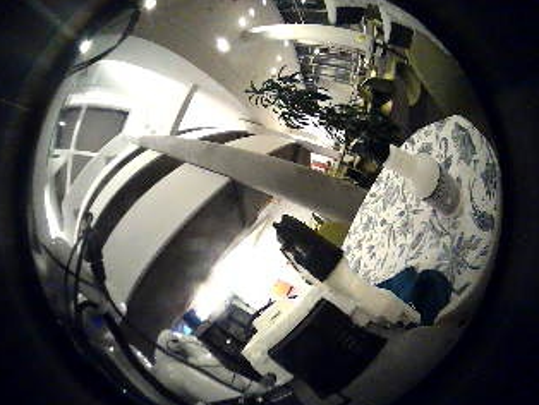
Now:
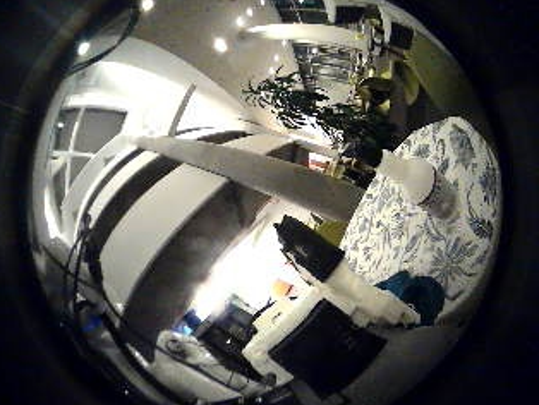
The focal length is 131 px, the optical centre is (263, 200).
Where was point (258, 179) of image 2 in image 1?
[259, 179]
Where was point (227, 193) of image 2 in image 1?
[228, 192]
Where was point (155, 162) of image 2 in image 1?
[156, 161]
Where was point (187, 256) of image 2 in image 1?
[188, 256]
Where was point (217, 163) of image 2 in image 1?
[218, 163]
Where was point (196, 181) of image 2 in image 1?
[197, 180]
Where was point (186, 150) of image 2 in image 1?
[188, 149]
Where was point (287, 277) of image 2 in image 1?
[287, 277]
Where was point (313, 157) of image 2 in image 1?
[314, 157]
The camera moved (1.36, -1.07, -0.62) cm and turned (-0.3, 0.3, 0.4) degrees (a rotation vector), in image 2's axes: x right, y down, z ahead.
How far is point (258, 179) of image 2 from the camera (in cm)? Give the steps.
Match in image 1: (259, 179)
Lens distortion: small
Corrected for the turn = (259, 179) rotated by (0.3, -0.3, -0.4) degrees = (258, 178)
Shift in y = 178 - 179 = -1 px, too small to triangulate
Estimated depth ~ 200.6 cm
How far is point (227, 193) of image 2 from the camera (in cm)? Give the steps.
Match in image 1: (228, 192)
Lens distortion: small
Corrected for the turn = (228, 192) rotated by (0.3, -0.3, -0.4) degrees = (227, 192)
Shift in y = 192 - 193 = -1 px, too small to triangulate
Estimated depth ~ 226.6 cm
